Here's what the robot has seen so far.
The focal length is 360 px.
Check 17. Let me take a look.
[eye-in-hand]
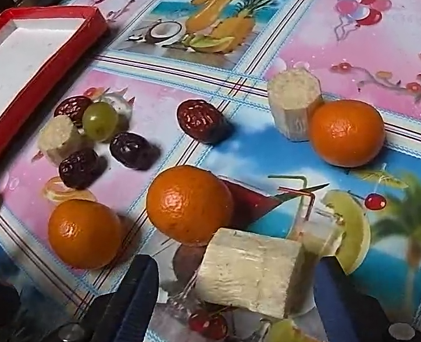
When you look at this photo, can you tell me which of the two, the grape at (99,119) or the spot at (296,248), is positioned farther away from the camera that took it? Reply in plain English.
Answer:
The grape at (99,119) is further away.
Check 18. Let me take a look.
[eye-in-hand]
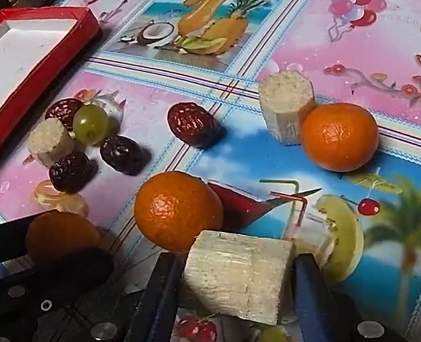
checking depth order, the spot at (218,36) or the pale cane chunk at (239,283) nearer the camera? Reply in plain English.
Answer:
Should be the pale cane chunk at (239,283).
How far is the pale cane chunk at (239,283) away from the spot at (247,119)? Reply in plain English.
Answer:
approx 105 mm
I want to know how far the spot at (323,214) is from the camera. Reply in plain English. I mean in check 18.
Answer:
It's roughly 150 mm from the lens.
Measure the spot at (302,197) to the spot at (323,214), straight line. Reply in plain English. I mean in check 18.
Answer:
Approximately 13 mm.
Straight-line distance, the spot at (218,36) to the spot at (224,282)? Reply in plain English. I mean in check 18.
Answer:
They're about 186 mm apart.
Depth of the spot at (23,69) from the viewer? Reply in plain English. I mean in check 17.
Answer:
Estimated at 313 mm.
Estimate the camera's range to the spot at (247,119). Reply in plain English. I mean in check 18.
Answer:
The camera is 192 mm from the spot at (247,119).
